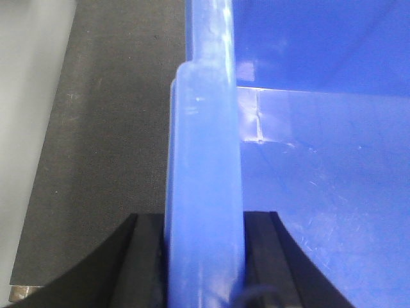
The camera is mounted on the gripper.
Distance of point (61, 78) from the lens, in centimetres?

Roughly 51.2 cm.

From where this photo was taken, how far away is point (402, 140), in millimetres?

Roughly 315 mm.

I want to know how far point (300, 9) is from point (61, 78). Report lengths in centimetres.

Roughly 40.9 cm.

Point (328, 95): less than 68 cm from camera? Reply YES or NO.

YES.

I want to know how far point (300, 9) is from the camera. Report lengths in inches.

Roughly 8.8 in.

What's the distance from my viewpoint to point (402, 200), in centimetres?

Roughly 29.4 cm.

